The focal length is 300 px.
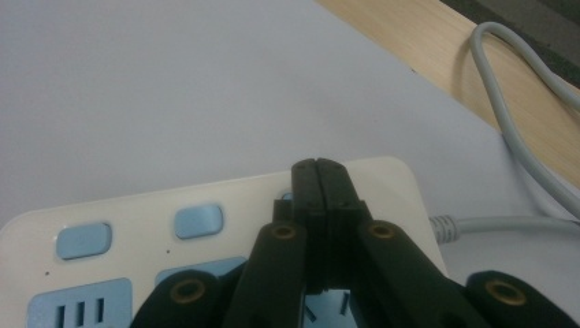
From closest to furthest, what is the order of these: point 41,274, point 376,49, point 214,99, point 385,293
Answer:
point 385,293
point 41,274
point 214,99
point 376,49

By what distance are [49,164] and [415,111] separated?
204 millimetres

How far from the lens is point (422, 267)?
0.06m

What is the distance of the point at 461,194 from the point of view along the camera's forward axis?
162mm

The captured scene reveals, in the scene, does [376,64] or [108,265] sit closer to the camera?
[108,265]

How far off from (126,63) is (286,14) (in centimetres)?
10.7

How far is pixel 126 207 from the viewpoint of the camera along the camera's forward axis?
0.381ft

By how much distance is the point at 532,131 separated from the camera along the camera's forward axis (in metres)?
0.21

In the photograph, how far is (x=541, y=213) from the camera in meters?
0.16

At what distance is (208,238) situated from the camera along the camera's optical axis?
0.11 metres

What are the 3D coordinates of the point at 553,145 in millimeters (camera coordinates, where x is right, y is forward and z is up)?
(181, 203, 13)

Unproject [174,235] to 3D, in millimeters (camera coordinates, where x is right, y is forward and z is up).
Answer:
(-44, 114, -28)

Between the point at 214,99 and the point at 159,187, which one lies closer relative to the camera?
the point at 159,187

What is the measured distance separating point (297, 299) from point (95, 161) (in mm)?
147

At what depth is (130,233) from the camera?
0.370ft

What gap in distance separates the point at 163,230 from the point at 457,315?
10.1 centimetres

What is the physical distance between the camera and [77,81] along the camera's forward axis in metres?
0.17
